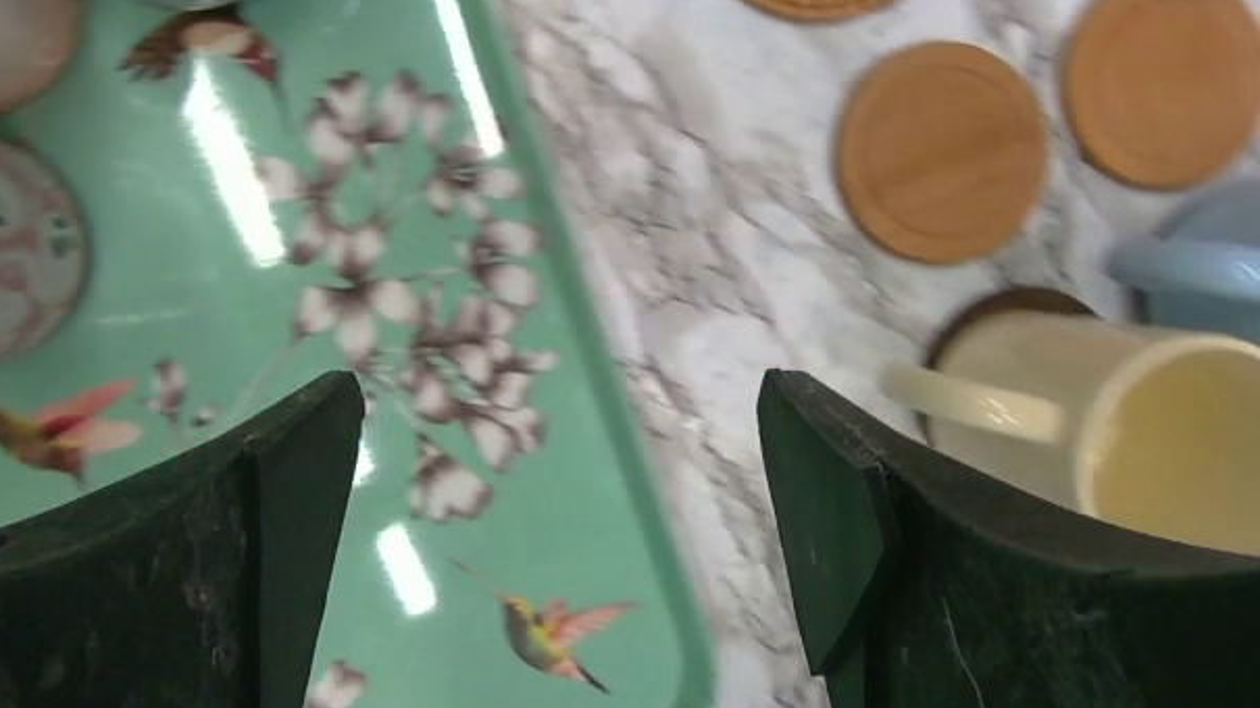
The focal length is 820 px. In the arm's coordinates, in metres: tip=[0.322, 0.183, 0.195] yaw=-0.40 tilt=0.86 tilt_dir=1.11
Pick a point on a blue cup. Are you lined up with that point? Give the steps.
Blue cup: at (1198, 269)
Spot straight below the gripper: (541, 320)
Error right in the image: about 0.218 m
Error up in the image: about 0.019 m
Image right, in the arm's axes = (cos(yaw), sin(yaw)) = (cos(-0.40), sin(-0.40)) = (0.921, -0.389)
Image up, in the arm's axes = (-sin(yaw), cos(yaw)) = (0.389, 0.921)
Move = error right * image right + error up * image up = 0.218 * (0.921, -0.389) + 0.019 * (0.389, 0.921) = (0.208, -0.067) m
New position = tip + move = (0.322, 0.183) + (0.208, -0.067) = (0.530, 0.116) m
Distance to move = sqrt(0.208^2 + (-0.067)^2) = 0.219 m
Lined up (within 0.02 m)? 0.219 >= 0.02, so no
